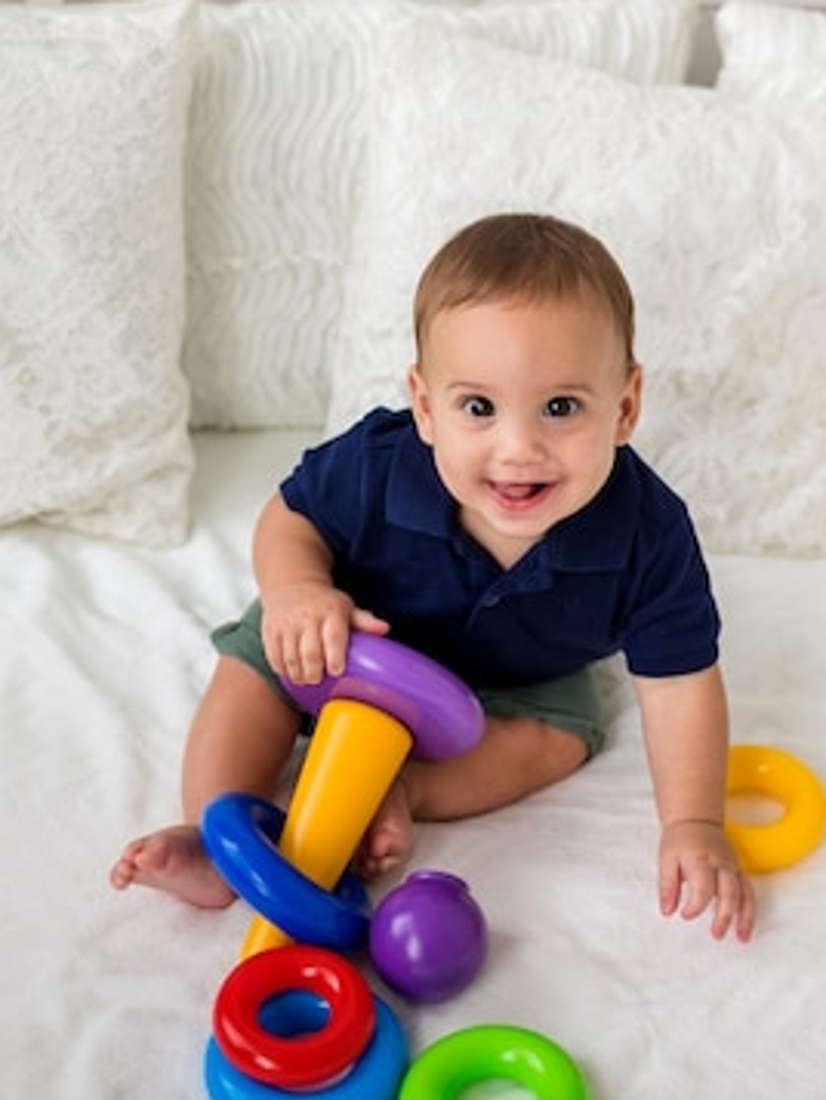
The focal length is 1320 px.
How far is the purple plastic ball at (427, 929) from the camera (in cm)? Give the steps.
Endpoints: (427, 870), (427, 1004)
True size ≈ 9.2 cm
Size in the image = 1004 - 870 = 134 px
Distance from the camera = focal length · true size / size in the image = 1320 · 9.2 / 134 = 90.6 cm
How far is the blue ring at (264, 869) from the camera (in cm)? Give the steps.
Endpoints: (207, 806), (362, 948)
True size ≈ 14.0 cm
Size in the image = √((362 - 207)² + (948 - 806)²) = 210 px
Distance from the camera = focal length · true size / size in the image = 1320 · 14.0 / 210 = 88.0 cm
